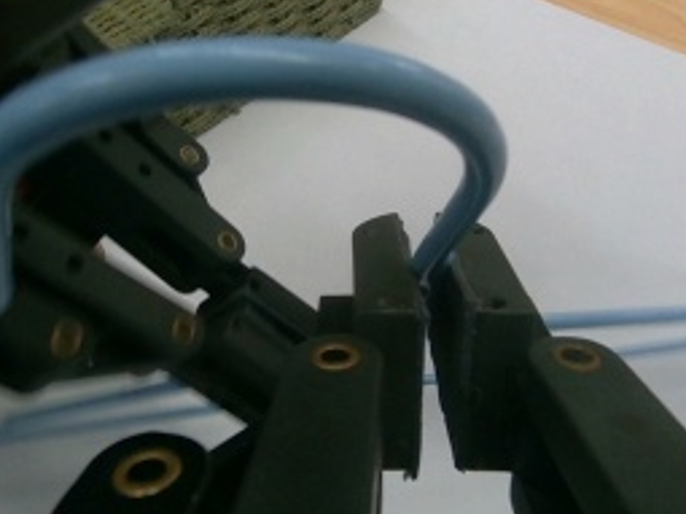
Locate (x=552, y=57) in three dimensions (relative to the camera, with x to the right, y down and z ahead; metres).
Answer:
(0.132, -0.125, 0.359)

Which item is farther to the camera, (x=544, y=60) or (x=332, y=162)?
(x=544, y=60)

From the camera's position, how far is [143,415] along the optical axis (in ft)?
0.833

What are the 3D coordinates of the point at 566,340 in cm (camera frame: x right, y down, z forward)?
(2.9, 1.1, 7.5)

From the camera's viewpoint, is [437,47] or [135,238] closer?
[135,238]

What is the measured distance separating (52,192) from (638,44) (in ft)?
1.189

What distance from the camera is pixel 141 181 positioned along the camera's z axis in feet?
0.395

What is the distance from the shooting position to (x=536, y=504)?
0.235 feet

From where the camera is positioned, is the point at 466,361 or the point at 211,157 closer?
the point at 466,361

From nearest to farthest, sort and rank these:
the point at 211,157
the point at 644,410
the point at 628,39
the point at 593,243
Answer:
the point at 644,410 < the point at 593,243 < the point at 211,157 < the point at 628,39

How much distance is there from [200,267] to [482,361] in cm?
7.5

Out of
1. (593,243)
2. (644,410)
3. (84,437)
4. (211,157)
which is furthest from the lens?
(211,157)

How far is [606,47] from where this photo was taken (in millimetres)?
361

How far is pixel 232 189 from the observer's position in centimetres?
32.0

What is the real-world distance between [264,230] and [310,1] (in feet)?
0.502

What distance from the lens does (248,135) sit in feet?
1.128

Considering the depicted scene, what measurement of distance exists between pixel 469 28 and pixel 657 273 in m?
0.208

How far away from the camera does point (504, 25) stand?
38.2cm

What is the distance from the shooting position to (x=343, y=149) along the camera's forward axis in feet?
1.084

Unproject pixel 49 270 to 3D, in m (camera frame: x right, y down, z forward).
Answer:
(-0.050, 0.002, 0.101)

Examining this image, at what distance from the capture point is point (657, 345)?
0.813 ft

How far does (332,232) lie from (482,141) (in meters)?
0.239

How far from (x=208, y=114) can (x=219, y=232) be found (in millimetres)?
232
